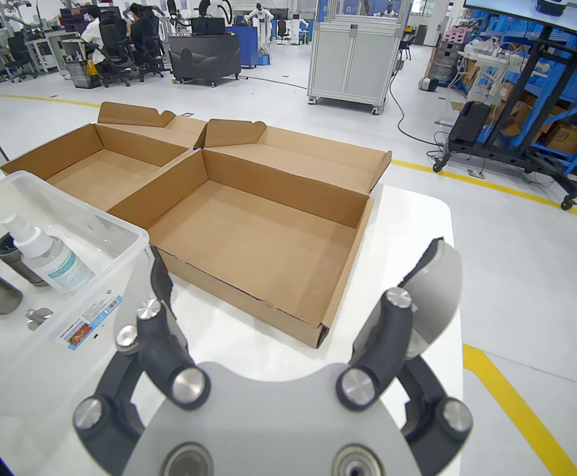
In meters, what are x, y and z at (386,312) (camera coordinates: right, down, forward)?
(0.034, 0.026, 0.080)

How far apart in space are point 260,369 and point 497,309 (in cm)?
119.8

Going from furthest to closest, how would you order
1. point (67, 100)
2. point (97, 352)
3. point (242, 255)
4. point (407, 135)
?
point (67, 100)
point (407, 135)
point (242, 255)
point (97, 352)

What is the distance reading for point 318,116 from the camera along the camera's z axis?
8.315 ft

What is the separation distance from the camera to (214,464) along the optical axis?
0.045 meters

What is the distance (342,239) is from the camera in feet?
1.204

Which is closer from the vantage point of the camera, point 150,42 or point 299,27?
point 150,42

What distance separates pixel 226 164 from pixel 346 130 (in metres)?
2.193

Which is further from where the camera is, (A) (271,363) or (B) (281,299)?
(B) (281,299)

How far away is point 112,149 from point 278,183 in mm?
452

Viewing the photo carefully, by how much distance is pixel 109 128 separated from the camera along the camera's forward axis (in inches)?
18.87

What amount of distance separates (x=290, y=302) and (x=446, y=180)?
1902 mm

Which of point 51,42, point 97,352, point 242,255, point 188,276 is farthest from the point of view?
point 51,42

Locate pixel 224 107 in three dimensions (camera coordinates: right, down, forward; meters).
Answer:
(-0.797, -1.609, 2.683)

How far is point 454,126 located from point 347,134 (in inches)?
35.26

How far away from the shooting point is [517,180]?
1745 mm

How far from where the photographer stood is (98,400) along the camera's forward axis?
0.064 metres

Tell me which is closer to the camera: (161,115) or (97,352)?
(97,352)

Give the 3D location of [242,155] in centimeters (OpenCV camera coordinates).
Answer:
(-9.0, -15.5, 41.8)

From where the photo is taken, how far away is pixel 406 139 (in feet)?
7.032

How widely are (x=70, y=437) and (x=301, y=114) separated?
2.907 metres

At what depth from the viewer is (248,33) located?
387.2 cm

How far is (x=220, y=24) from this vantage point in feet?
10.656
